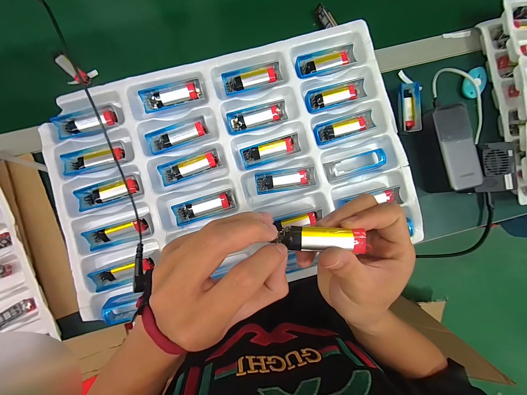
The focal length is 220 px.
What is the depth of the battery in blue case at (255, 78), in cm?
30.3
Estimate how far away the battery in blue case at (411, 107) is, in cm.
36.4
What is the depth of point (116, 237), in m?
0.278
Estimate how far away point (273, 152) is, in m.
0.292
